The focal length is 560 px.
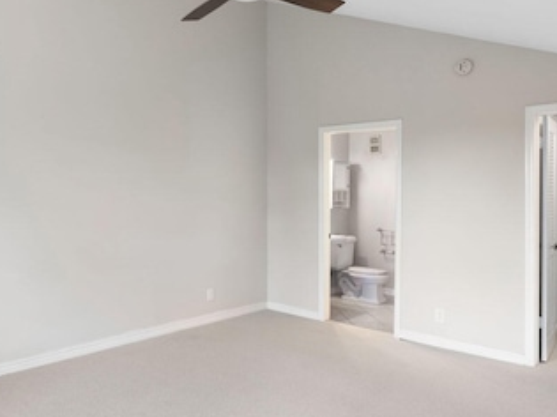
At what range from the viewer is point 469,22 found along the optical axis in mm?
3789

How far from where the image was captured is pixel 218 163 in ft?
17.8

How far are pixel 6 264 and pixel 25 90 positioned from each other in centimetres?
127

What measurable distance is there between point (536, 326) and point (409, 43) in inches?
96.9

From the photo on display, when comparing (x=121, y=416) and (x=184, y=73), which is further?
(x=184, y=73)

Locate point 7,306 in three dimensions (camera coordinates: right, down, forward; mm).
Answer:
(-1946, 707, 3814)

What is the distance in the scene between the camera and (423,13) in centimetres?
388

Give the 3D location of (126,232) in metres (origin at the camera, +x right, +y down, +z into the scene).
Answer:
(-1.30, 0.20, 4.61)

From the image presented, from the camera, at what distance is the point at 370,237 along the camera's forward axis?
24.0ft

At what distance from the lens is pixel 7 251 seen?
3.79m

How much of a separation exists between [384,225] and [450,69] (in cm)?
277

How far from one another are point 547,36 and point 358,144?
380 cm

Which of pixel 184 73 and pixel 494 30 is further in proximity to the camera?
pixel 184 73

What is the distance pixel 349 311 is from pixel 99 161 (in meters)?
3.23

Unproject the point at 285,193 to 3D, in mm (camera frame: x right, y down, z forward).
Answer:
(50, -164, 5883)

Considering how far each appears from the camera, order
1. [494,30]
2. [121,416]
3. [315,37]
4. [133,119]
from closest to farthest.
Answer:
1. [121,416]
2. [494,30]
3. [133,119]
4. [315,37]

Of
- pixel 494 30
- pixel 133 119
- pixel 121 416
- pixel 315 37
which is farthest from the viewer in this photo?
pixel 315 37

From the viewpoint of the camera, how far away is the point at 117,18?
4.45 metres

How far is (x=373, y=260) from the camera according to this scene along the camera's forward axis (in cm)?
729

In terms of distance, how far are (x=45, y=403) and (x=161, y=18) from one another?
3.27m

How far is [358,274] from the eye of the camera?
665cm

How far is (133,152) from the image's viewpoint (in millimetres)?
4623
